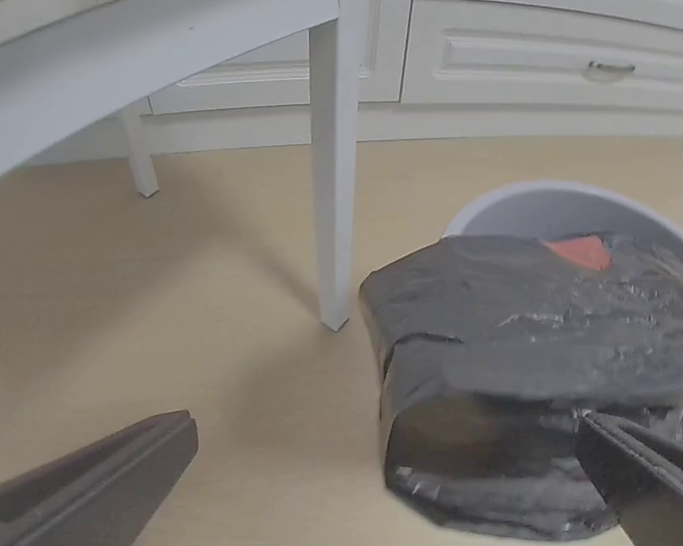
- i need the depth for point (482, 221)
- Maybe 11 in.
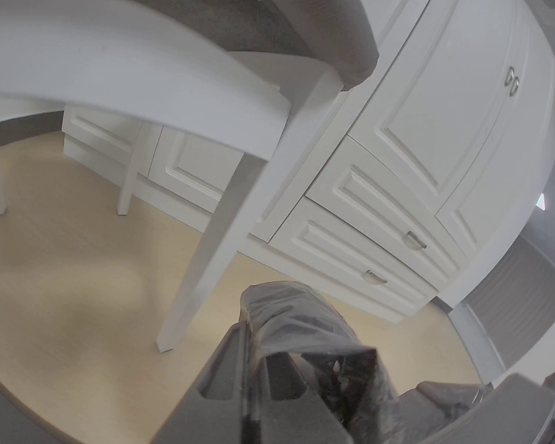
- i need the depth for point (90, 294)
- Maybe 9 in.
